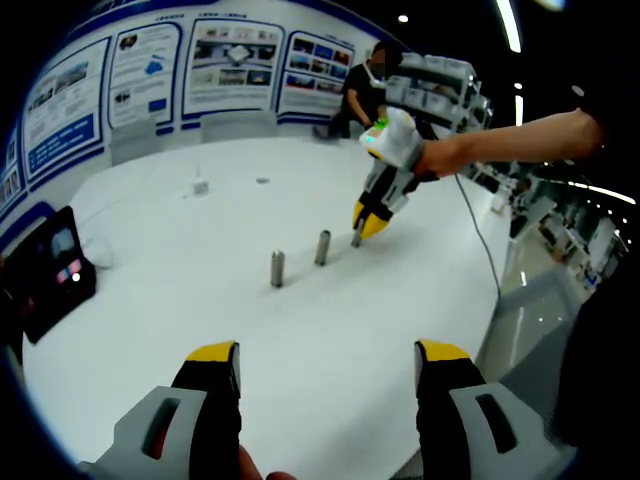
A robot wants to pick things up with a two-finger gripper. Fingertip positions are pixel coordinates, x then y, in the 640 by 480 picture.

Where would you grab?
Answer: [[263, 285], [290, 258]]

